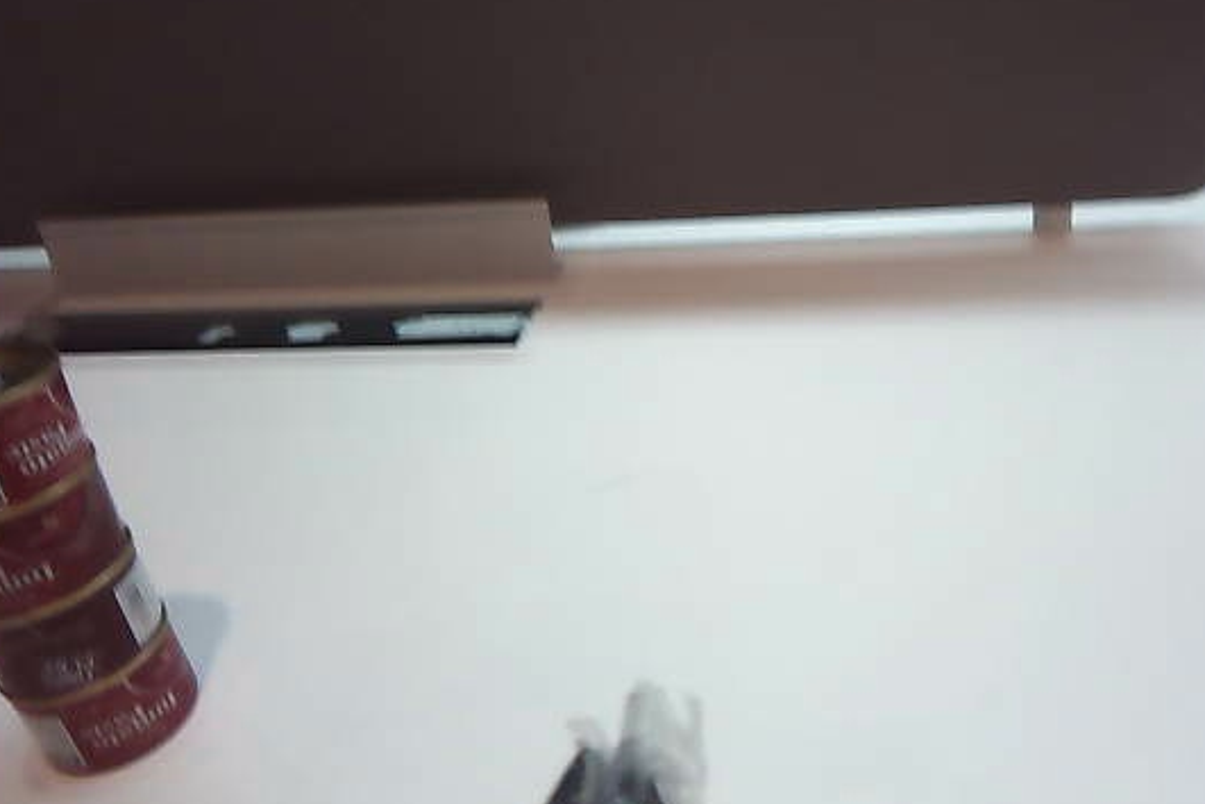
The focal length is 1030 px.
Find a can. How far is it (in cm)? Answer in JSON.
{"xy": [26, 434], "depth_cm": 30.4}
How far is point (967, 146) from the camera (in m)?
0.639
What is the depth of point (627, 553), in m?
0.430
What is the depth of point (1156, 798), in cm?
30.8
